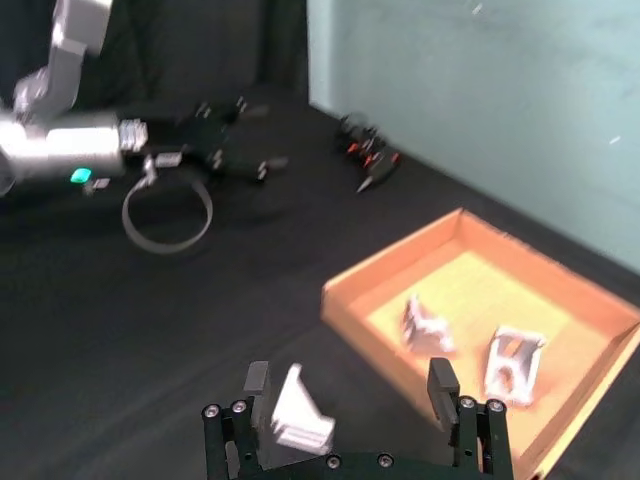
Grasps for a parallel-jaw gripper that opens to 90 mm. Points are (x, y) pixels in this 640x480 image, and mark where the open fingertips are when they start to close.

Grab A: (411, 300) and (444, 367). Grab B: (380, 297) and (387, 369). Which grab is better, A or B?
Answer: A

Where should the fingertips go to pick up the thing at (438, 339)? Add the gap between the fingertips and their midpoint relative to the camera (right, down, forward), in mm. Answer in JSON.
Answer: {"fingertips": [[388, 317], [456, 346]], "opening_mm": 61, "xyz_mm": [89, 79, 342]}

